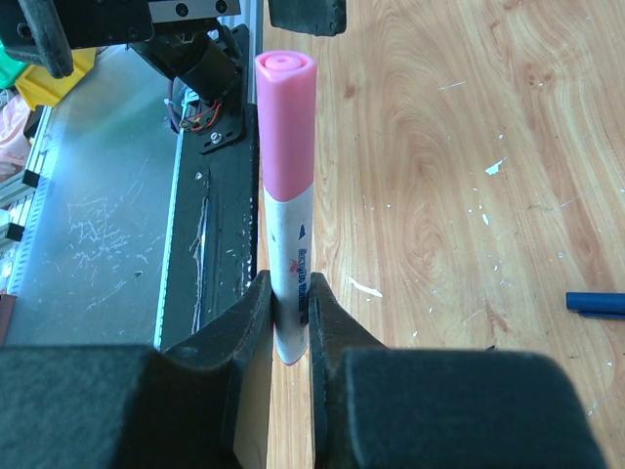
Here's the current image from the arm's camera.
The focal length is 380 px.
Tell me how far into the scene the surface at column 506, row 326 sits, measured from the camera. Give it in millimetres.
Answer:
252mm
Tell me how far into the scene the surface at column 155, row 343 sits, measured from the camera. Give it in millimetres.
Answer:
408mm
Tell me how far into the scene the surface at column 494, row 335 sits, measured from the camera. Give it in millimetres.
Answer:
254mm
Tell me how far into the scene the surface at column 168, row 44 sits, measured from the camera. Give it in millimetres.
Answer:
396mm
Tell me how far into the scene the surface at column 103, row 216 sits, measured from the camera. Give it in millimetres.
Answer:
551mm
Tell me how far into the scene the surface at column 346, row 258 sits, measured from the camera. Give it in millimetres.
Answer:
331mm
